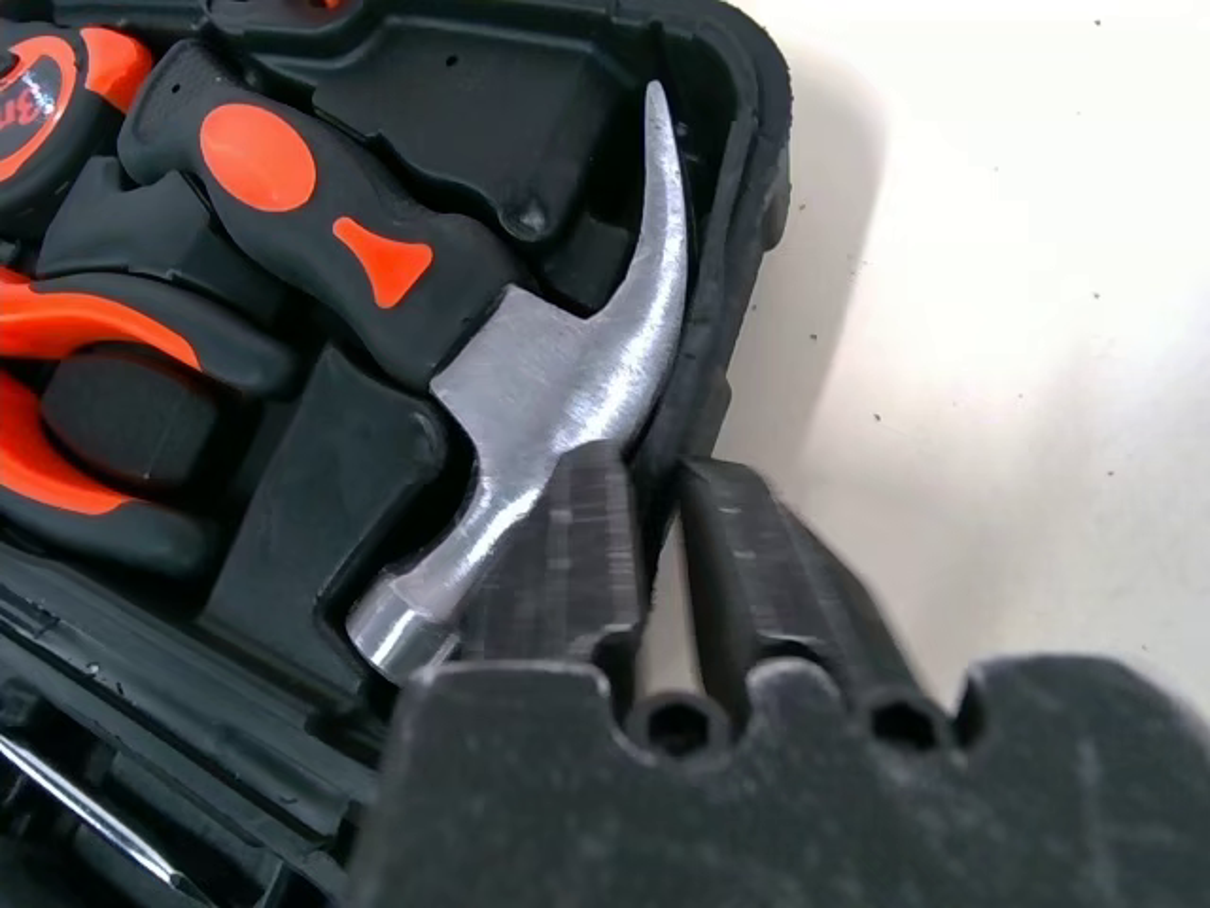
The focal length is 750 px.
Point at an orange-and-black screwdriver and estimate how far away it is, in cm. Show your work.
Pixel: (305, 199)
Edges: (265, 267), (358, 146)
Span in the image = √((358 - 265)² + (267 - 146)²) = 153 px
True span ≈ 2.6 cm
Depth = focal length · true span / span in the image = 750 · 2.6 / 153 = 12.7 cm
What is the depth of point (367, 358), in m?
0.124
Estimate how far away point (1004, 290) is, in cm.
12.0
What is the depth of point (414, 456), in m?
0.114
